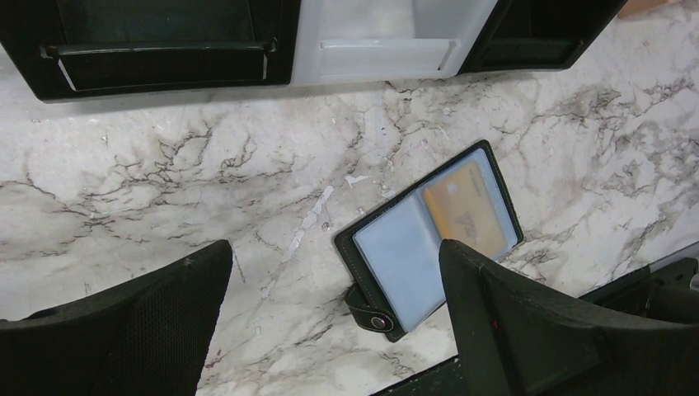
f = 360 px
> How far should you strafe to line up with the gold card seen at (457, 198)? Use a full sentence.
Seen from the wrist camera, the gold card seen at (457, 198) is offset from the fingertips by 9.4cm to the right.
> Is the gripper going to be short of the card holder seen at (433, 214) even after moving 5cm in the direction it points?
yes
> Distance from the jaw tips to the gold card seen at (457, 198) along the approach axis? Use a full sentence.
The axial distance from the jaws to the gold card seen at (457, 198) is 10.7cm.
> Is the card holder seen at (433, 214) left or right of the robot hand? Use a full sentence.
The card holder seen at (433, 214) is positioned to the gripper's right.
